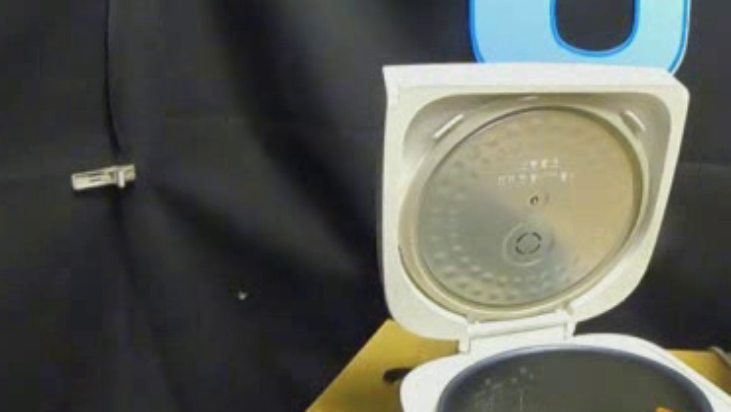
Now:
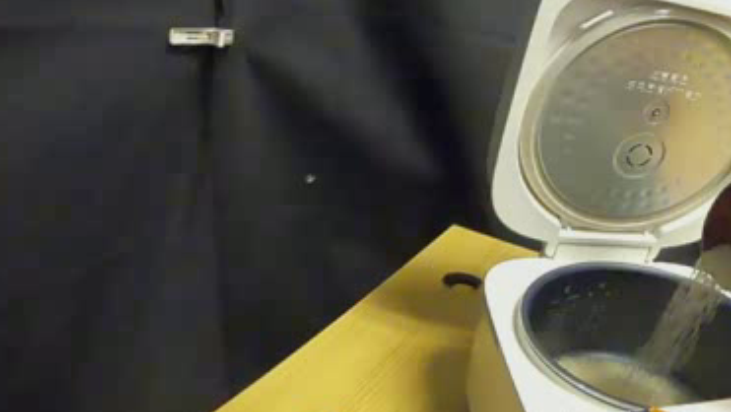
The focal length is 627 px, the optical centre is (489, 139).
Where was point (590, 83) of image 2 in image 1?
[458, 187]
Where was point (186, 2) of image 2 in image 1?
[82, 145]
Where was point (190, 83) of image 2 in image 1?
[103, 224]
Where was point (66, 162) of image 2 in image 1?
[3, 313]
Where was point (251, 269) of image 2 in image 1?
[208, 386]
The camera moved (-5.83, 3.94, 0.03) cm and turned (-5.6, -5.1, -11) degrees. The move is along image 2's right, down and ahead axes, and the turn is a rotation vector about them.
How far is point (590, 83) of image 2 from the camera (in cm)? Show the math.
In image 1: (458, 187)
Lens distortion: too large to triangulate
Depth: about 44.5 cm
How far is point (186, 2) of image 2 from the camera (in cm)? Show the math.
In image 1: (82, 145)
Lens distortion: too large to triangulate
Depth: about 77.8 cm
